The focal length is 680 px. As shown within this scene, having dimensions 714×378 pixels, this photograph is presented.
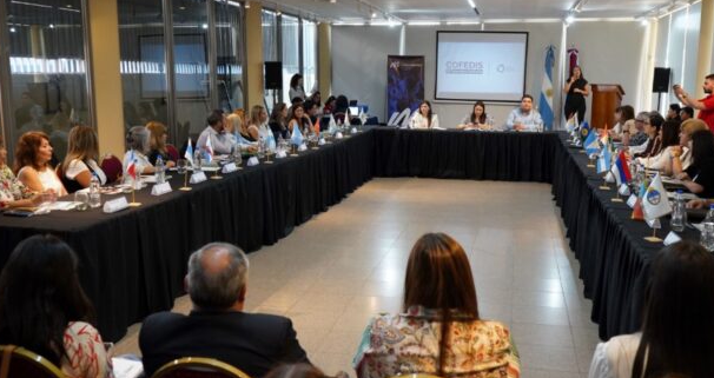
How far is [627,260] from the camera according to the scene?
3.30 metres

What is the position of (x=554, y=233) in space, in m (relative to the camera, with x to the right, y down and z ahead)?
(1.86, 0.42, 6.36)

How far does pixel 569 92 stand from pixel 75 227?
36.8ft

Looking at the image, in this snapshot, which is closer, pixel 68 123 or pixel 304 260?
pixel 304 260

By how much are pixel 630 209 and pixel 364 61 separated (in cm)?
1216

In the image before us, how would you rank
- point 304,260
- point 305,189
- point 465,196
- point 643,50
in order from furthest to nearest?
point 643,50 → point 465,196 → point 305,189 → point 304,260

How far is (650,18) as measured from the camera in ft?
45.0

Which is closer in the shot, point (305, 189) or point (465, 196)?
point (305, 189)

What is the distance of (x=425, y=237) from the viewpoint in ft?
6.09

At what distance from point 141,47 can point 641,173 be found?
242 inches

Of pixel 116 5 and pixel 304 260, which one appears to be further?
pixel 116 5

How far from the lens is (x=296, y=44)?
13882mm

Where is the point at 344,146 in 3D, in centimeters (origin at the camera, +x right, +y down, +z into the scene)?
(-15, -52, 833)

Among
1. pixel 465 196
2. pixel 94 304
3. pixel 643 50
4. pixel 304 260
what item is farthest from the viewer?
pixel 643 50

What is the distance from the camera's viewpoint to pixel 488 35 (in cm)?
1488

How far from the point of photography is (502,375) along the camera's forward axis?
178 centimetres

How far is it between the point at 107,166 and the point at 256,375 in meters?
3.89

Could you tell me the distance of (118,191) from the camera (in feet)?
14.6

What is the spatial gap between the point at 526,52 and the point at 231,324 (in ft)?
45.7

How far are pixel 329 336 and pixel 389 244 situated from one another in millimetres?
2187

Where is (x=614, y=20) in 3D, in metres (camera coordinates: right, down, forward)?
(5.46, -3.57, 14.36)

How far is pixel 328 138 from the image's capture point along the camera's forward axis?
848 cm

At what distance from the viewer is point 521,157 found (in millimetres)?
9573
